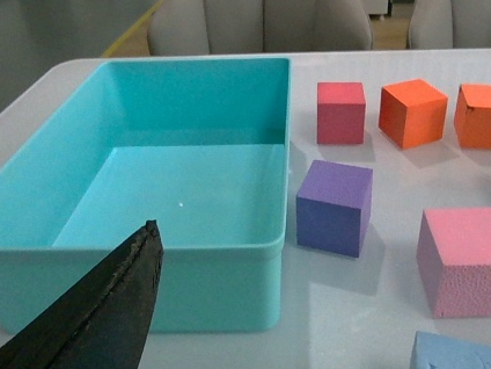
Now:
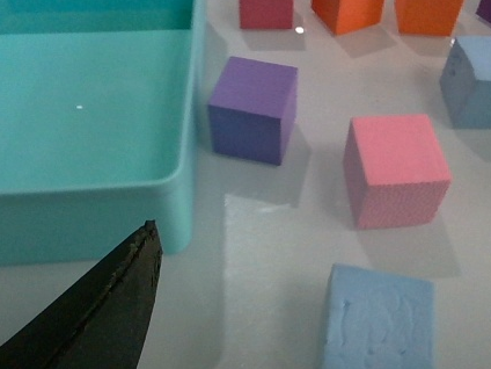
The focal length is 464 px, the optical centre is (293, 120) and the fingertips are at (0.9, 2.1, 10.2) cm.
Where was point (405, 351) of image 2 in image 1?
out of view
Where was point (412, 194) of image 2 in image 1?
[486, 277]
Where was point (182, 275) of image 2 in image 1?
[270, 352]
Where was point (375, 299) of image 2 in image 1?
[459, 365]
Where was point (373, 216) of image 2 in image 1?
[449, 302]
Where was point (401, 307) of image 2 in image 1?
out of view
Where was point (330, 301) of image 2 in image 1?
[416, 363]
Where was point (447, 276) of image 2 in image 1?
out of view
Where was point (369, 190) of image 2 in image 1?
[445, 271]
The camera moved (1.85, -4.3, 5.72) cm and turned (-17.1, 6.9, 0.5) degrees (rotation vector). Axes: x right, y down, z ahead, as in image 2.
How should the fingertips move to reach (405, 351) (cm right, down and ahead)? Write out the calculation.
Match in image 1: out of view, so can't triangulate
Depth by eye ≈ 23.6 cm
Right of the camera = (x − centre x) × depth / focal length = (405 − 293) × 23.6 / 464 = 5.7 cm
Down from the camera = (y − centre y) × depth / focal length = (351 − 120) × 23.6 / 464 = 11.7 cm
From the fingertips = (right, down, depth) − fingertips = (5.7, 11.7, 23.6) − (0.9, 2.1, 10.2) = (4.8, 9.6, 13.4) cm
Between the fingers? no
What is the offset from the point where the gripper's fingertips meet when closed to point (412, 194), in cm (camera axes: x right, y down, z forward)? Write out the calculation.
Match in image 1: (486, 277)
Lens distortion: small
Corrected for the turn = (486, 277) rotated by (17.1, -6.9, -0.5) degrees = (416, 128)
Shift in y = 128 − 194 = -66 px
Pixels from centre = 128 − 120 = 8 px
Depth = (focal length × move down − pixels from centre × move ahead) / shift = (464 × (-4.3) − 8 × 5.72) / (-66) = (-1995.2 − 45.76) / (-66) = -2040.96 / (-66) = 30.9 cm
Right of the camera = (x − centre x) × depth / focal length = (412 − 293) × 30.9 / 464 = 7.9 cm
Down from the camera = (y − centre y) × depth / focal length = (194 − 120) × 30.9 / 464 = 4.9 cm
From the fingertips = (right, down, depth) − fingertips = (7.9, 4.9, 30.9) − (0.9, 2.1, 10.2) = (7.0, 2.8, 20.7) cm
Between the fingers? no
